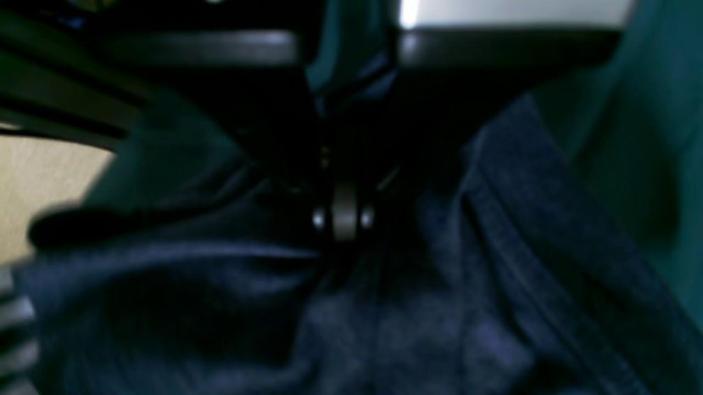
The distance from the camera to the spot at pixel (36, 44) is 14.6cm.
